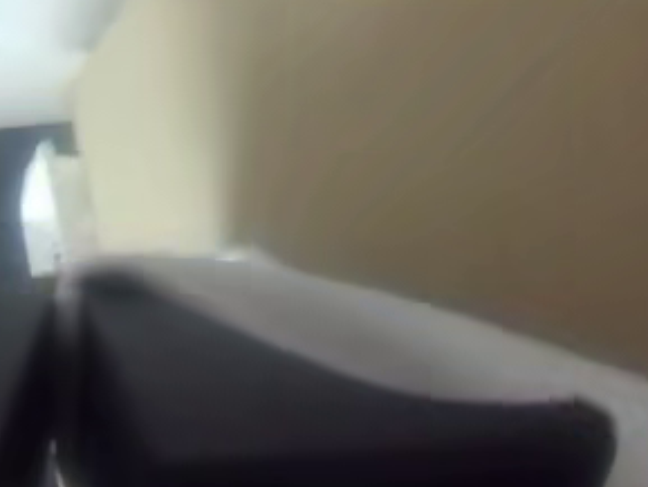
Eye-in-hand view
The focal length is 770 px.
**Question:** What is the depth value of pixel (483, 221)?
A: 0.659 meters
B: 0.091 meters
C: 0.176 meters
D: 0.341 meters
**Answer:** D

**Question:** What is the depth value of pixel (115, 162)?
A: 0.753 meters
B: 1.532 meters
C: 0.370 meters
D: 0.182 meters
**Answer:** A

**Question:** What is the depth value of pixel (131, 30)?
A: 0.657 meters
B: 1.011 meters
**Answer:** A

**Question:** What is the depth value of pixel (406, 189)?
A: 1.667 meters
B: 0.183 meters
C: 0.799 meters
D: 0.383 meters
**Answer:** D

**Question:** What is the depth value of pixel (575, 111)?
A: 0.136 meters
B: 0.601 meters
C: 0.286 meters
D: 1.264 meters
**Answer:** C

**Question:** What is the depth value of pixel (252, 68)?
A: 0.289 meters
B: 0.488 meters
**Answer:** B

